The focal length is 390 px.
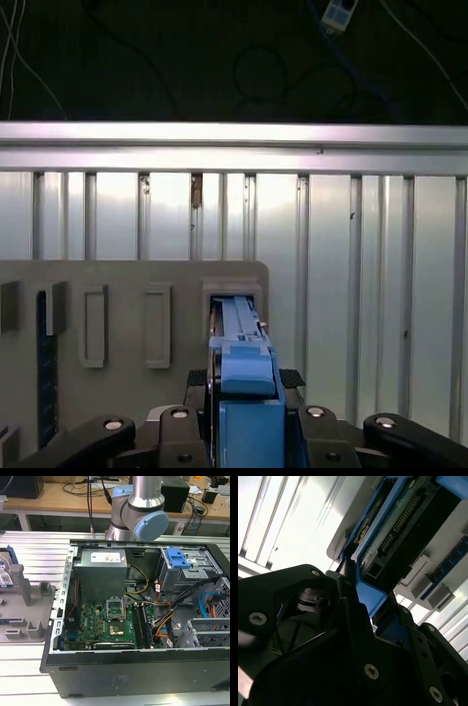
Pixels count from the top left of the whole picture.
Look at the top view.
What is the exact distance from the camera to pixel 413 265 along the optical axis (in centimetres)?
29.7

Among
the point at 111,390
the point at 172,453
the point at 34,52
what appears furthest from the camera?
the point at 34,52

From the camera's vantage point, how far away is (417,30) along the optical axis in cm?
112.5

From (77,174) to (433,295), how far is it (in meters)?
0.284

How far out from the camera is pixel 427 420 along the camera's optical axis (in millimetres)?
297

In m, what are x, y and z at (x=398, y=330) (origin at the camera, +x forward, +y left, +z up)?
(0.296, -0.124, -0.073)

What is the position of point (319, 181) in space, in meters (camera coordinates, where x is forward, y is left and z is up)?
(0.294, -0.064, 0.039)

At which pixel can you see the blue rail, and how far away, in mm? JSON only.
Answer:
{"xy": [243, 366], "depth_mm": 131}

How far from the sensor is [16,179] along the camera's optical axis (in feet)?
0.933

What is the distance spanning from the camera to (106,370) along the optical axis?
27.8 cm

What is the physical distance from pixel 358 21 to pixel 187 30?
487mm

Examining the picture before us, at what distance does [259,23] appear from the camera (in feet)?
3.630

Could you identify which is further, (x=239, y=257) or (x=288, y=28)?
(x=288, y=28)

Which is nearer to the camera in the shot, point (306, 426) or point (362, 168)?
point (306, 426)

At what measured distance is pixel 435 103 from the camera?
3.711ft

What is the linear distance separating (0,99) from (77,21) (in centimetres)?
31.6

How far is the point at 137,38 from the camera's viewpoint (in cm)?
109.8

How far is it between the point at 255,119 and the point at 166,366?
95.0 centimetres
